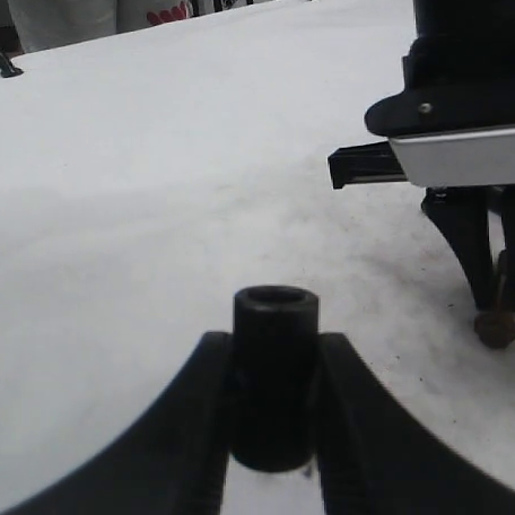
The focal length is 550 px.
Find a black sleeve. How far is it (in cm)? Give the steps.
Pixel: (276, 373)
Edge pixels: (272, 472), (277, 286)
Span in pixels = √((277 - 272)² + (472 - 286)²) = 186 px
Real span ≈ 3.7 cm
Depth = focal length × real span / span in pixels = 550 × 3.7 / 186 = 10.9 cm
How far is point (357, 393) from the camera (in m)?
0.09
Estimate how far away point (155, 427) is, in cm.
7.9
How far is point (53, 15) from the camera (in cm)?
120.3
